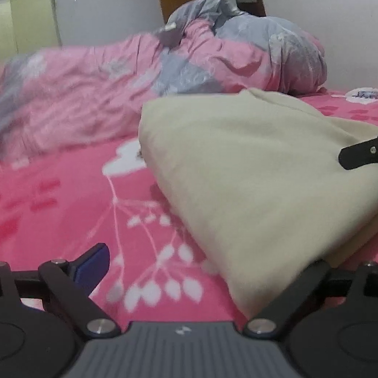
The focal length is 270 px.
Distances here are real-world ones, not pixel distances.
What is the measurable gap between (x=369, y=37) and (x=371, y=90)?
2.745ft

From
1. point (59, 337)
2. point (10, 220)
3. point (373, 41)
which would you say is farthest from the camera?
point (373, 41)

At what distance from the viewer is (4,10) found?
1.474m

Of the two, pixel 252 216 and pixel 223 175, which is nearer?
pixel 252 216

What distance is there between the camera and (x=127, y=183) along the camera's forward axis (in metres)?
0.357

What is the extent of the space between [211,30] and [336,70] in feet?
3.557

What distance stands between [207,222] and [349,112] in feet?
1.626

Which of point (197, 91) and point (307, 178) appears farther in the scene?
point (197, 91)

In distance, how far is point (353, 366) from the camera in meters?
0.041

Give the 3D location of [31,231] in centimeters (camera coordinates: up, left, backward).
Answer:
(-5.0, 18.1, -27.1)

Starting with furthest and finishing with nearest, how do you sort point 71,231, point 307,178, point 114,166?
point 114,166, point 71,231, point 307,178

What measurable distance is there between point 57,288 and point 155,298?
0.293 ft

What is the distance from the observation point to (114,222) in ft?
0.837

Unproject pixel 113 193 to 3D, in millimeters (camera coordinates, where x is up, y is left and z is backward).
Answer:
(-6, 95, -332)

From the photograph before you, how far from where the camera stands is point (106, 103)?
0.670 metres

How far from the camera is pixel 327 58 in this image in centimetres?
145.8

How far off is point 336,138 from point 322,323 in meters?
0.216

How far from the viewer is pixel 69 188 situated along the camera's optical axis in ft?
1.298

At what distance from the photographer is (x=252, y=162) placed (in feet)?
0.584

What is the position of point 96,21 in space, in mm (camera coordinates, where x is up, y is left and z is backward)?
(1621, 894, -2148)

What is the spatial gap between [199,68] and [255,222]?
0.585m

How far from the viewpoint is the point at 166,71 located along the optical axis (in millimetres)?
707
